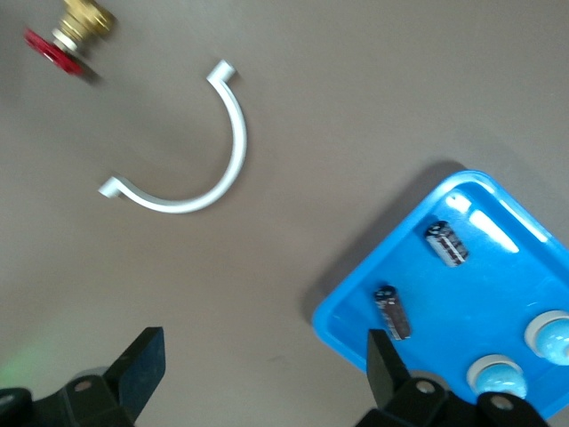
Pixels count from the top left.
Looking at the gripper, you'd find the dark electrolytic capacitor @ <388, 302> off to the right in this shot.
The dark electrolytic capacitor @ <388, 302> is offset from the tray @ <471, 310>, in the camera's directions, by 0.115 meters to the left, 0.019 meters up and 0.031 meters back.
